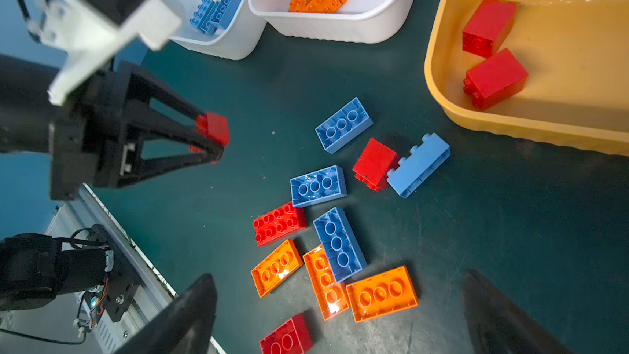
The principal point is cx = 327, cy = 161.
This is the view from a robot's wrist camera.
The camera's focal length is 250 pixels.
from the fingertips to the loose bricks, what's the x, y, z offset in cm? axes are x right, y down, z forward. (5.1, 8.0, 14.9)
